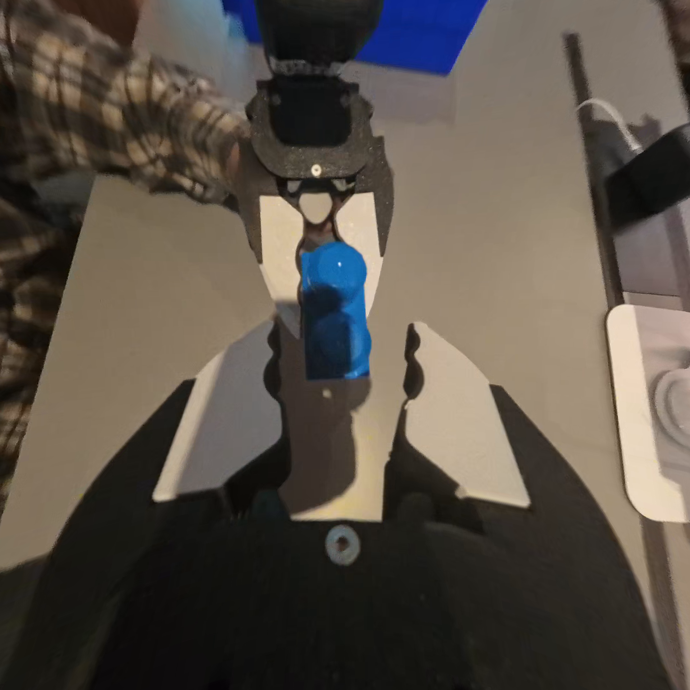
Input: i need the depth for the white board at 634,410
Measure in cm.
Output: 30.9 cm
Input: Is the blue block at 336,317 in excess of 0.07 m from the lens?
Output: yes
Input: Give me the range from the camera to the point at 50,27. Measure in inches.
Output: 9.0 in
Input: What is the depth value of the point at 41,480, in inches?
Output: 9.6 in
